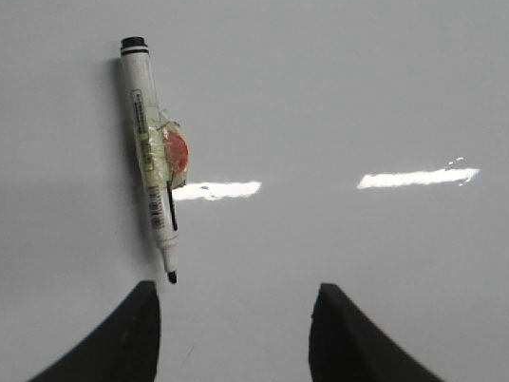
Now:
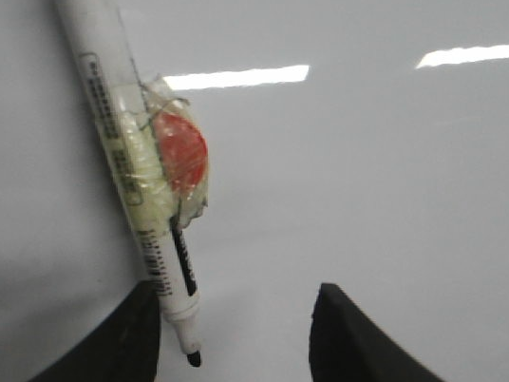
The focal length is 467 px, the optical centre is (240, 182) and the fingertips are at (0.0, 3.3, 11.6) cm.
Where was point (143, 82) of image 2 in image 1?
[159, 108]
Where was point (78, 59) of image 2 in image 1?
[129, 92]
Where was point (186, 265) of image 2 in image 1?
[173, 212]
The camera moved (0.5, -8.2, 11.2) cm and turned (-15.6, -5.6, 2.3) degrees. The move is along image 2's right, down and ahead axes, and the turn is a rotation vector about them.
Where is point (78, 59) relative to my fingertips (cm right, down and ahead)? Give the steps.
In image 1: (129, 92)
Lens distortion: small
With the camera's turn undone = (129, 92) rotated by (15.6, 5.6, -2.3) degrees = (162, -43)
Parallax in y = -43 - 59 = -102 px
Pixels from centre = -43 - 182 = -225 px
Depth = (focal length * move down - pixels from centre * move ahead) / parallax = (467 * (-8.2) - (-225) * 11.2) / (-102) = (-3829.4 - (-2520)) / (-102) = -1309.4 / (-102) = 12.8 cm
Right of the camera = (x - centre x) * depth / focal length = (78 - 240) * 12.8 / 467 = -4.4 cm
Down from the camera = (y - centre y) * depth / focal length = (59 - 182) * 12.8 / 467 = -3.4 cm
Offset = (right, down, depth) - fingertips = (-4.4, -3.4, 12.8) - (0.0, 3.3, 11.6) = (-4.4, -6.7, 1.2) cm
Would closing now pinch that exact spot? no
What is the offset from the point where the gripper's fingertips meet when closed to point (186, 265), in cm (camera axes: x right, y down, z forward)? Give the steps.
In image 1: (173, 212)
Lens distortion: small
With the camera's turn undone = (173, 212) rotated by (15.6, 5.6, -2.3) degrees = (217, 85)
Parallax in y = 85 - 265 = -180 px
Pixels from centre = 85 - 182 = -97 px
Depth = (focal length * move down - pixels from centre * move ahead) / parallax = (467 * (-8.2) - (-97) * 11.2) / (-180) = (-3829.4 - (-1086.4)) / (-180) = -2743 / (-180) = 15.2 cm
Right of the camera = (x - centre x) * depth / focal length = (186 - 240) * 15.2 / 467 = -1.8 cm
Down from the camera = (y - centre y) * depth / focal length = (265 - 182) * 15.2 / 467 = 2.7 cm
Offset = (right, down, depth) - fingertips = (-1.8, 2.7, 15.2) - (0.0, 3.3, 11.6) = (-1.8, -0.6, 3.6) cm
Would closing now pinch that exact spot? no
